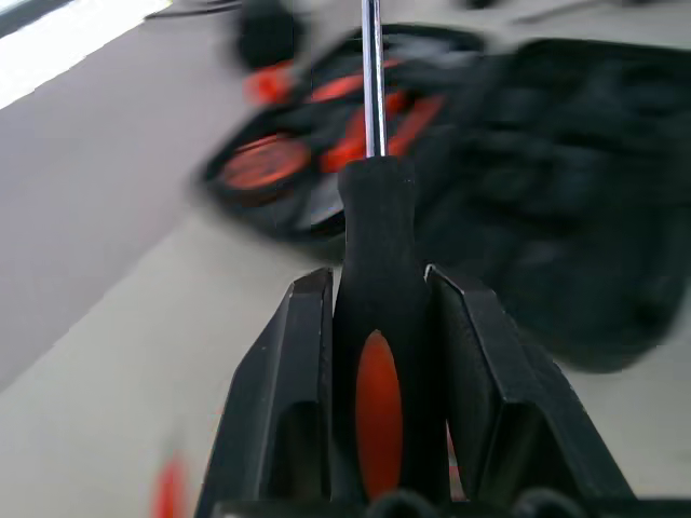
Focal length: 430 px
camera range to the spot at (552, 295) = 204 millimetres
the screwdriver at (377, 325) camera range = 79 millimetres
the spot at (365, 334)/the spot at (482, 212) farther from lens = The spot at (482, 212)
